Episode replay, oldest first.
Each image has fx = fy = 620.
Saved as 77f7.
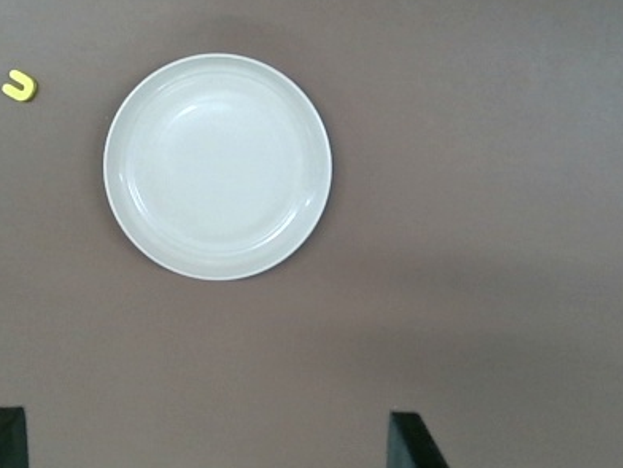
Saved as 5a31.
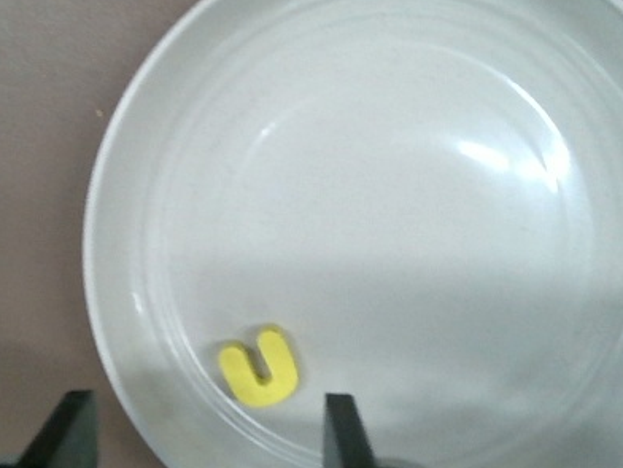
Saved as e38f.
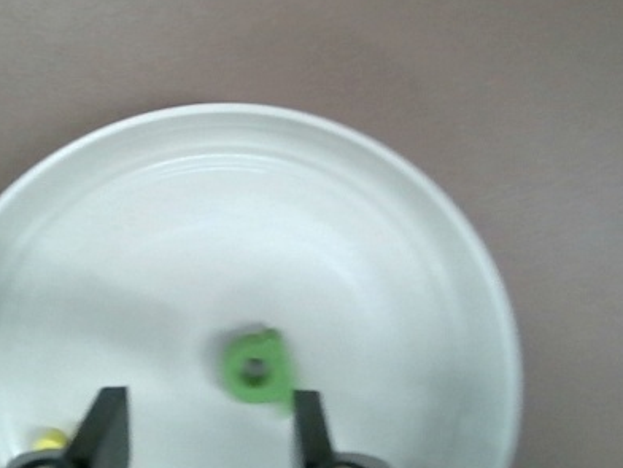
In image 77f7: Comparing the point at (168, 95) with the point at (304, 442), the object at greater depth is the point at (304, 442).
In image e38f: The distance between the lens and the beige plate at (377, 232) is 21.6 cm.
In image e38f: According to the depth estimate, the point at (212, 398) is 22.3 cm from the camera.
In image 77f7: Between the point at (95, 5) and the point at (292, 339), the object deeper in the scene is the point at (292, 339).
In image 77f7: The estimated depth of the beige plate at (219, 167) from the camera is 54.7 cm.
